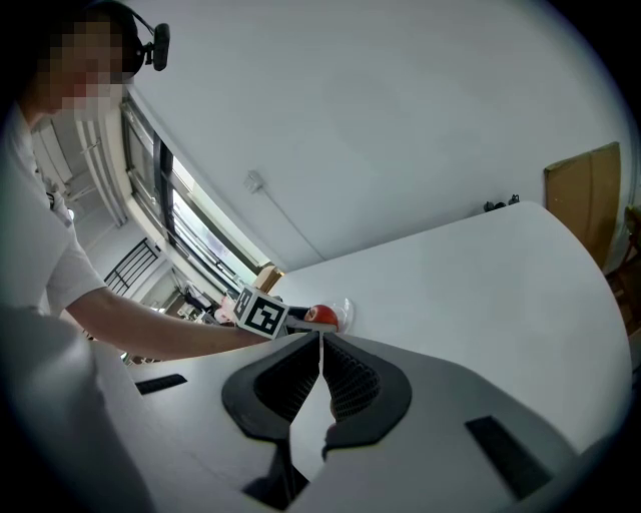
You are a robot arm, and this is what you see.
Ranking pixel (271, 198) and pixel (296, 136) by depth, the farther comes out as pixel (271, 198).
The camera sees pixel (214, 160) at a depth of 60 centimetres.
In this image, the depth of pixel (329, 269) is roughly 66 centimetres.
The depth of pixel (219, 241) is 163 centimetres.
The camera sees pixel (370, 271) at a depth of 48 centimetres.
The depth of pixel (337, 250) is 71 centimetres.
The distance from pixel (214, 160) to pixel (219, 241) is 128 centimetres.
